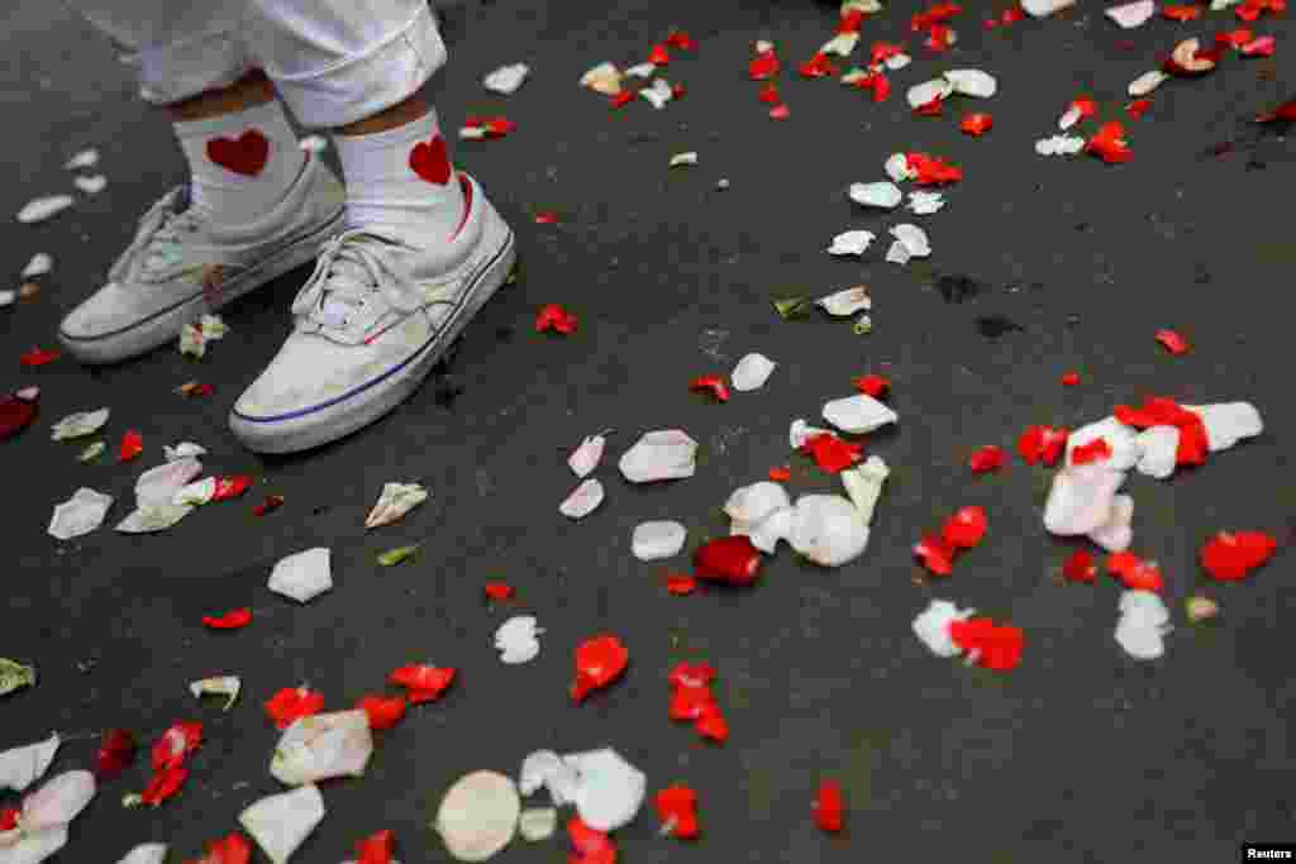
how far is it the white shoe sole near column 390, row 380 to the white sneaker near column 199, row 267
(in centimetres) Number only. 26
Can you estimate how wide the white sneaker near column 199, row 267 actually is in centimetres? Number only. 10
How wide do my fingers need to spread to hold the white sock near column 401, row 181 in centimetres? Number only. 9
